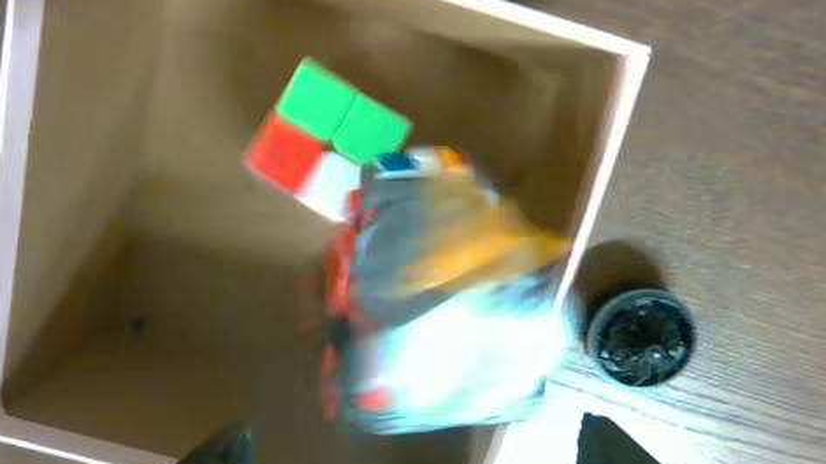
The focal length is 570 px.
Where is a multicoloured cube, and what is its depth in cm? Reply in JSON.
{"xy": [329, 130], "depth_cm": 22.8}
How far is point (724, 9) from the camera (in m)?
0.261
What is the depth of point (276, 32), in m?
0.265
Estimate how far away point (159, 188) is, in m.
0.282
